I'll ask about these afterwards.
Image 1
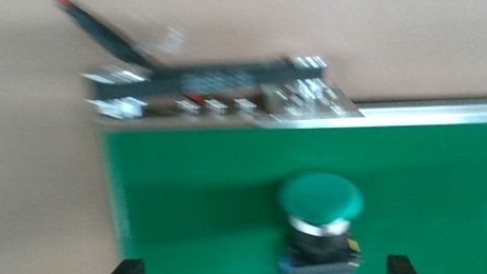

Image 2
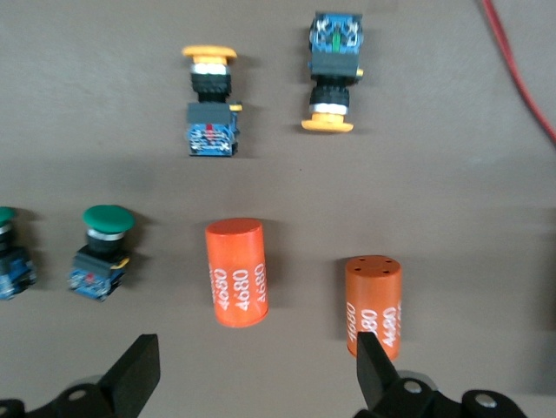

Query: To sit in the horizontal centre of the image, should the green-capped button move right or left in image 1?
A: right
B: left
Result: B
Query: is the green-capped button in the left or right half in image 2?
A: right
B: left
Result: B
